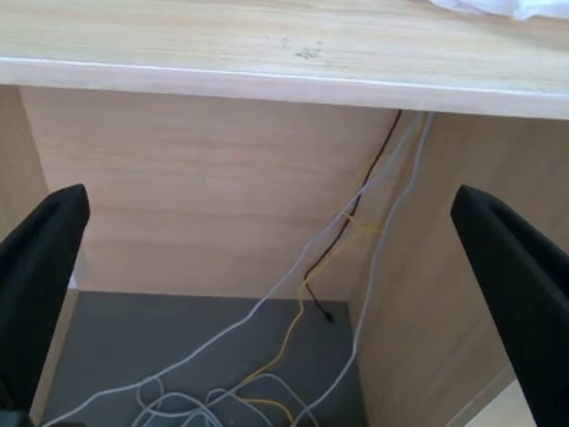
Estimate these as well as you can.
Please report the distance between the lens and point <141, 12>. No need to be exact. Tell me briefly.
Around 14 in.

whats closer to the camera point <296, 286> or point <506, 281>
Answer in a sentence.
Pretty sure it's point <506, 281>.

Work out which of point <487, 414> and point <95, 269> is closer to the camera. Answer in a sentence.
That's point <487, 414>.

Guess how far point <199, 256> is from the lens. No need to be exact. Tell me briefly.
Around 46 in.

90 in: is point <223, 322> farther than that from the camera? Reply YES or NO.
NO

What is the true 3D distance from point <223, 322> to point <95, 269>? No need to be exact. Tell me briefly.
approx 14 in

